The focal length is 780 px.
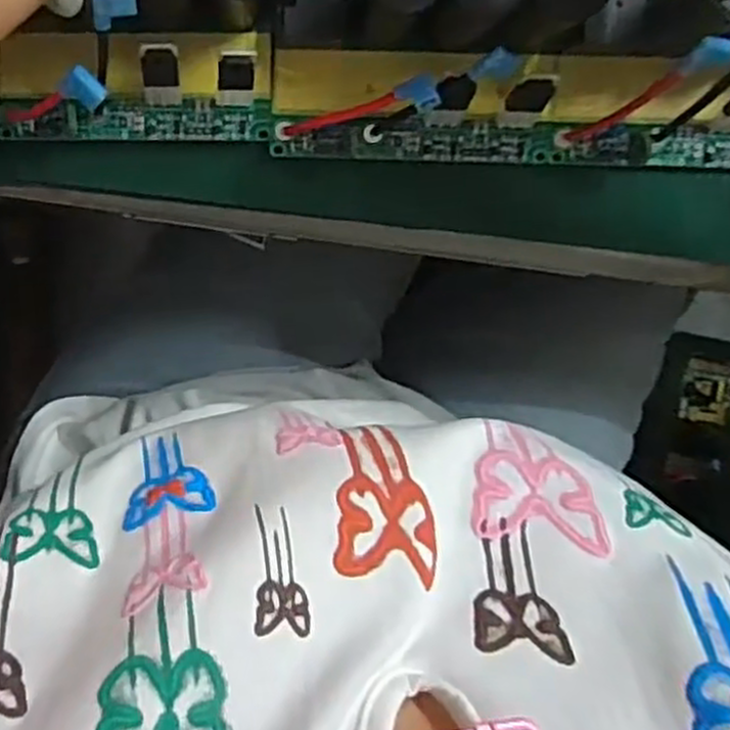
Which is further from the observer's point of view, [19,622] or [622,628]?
[622,628]

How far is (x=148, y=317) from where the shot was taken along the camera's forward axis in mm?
556

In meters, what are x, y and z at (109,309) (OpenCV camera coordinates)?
(-0.198, -0.043, 0.574)

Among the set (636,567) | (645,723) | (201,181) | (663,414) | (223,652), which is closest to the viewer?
(223,652)

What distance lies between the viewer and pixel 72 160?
0.334 metres

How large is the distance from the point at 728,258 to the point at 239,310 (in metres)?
0.285

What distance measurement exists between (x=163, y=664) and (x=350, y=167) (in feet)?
0.759

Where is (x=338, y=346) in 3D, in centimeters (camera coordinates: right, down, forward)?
(-2.4, -1.5, 55.8)

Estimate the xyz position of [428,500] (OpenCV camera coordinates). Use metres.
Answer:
(0.017, 0.042, 0.267)

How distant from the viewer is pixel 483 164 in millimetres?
361

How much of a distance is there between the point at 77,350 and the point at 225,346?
0.385ft

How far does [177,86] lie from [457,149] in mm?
126

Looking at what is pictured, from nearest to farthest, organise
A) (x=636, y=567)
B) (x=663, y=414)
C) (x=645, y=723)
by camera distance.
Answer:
(x=645, y=723) → (x=636, y=567) → (x=663, y=414)

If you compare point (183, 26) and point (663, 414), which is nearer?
point (183, 26)

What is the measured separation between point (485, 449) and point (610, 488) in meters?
0.043

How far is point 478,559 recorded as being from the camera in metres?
0.274

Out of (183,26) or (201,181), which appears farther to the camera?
(201,181)

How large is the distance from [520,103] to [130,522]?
0.236 metres

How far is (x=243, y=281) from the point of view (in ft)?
1.713

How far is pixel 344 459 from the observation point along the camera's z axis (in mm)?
262

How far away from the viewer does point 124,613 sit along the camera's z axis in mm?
207

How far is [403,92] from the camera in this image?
1.041ft

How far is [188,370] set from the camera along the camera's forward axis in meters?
0.497
